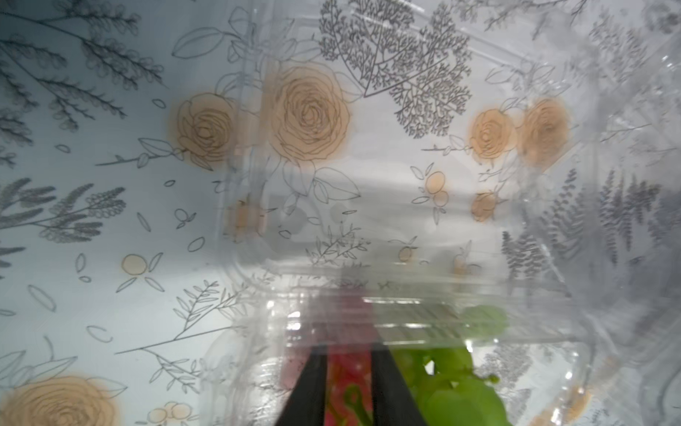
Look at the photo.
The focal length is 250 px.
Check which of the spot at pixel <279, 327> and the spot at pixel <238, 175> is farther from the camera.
spot at pixel <279, 327>
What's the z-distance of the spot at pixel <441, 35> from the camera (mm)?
123
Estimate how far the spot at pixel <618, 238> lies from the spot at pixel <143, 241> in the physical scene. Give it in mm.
319
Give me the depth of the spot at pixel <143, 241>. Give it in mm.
110
